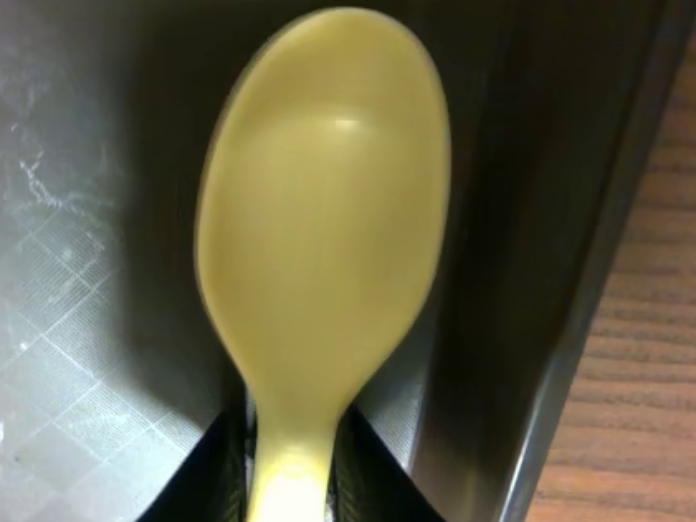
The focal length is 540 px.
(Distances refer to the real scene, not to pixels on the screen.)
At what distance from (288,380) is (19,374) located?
47 millimetres

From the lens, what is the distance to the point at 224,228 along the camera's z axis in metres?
0.079

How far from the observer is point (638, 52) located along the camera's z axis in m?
0.079

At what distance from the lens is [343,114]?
0.249 feet

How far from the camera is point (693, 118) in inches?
3.34

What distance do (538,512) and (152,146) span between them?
3.99 inches

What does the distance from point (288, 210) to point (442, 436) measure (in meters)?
0.052

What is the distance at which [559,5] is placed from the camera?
7.6 cm

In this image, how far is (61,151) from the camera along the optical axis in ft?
0.241

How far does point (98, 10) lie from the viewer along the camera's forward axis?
0.067m

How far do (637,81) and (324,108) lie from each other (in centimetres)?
4.4

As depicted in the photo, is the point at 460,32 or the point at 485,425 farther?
the point at 485,425

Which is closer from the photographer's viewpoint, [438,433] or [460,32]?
[460,32]

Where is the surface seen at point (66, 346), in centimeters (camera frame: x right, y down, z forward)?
(-4.7, 1.4, 8.5)

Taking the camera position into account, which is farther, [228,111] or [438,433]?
[438,433]

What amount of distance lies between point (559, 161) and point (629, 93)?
0.013m

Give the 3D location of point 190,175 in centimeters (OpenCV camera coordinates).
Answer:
(-2.3, -1.3, 7.7)

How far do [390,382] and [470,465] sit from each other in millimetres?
23

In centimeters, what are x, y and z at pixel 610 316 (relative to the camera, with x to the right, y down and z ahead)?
(4.4, 0.9, 9.6)

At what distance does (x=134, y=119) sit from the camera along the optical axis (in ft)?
0.240

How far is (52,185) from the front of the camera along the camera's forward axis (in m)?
0.075
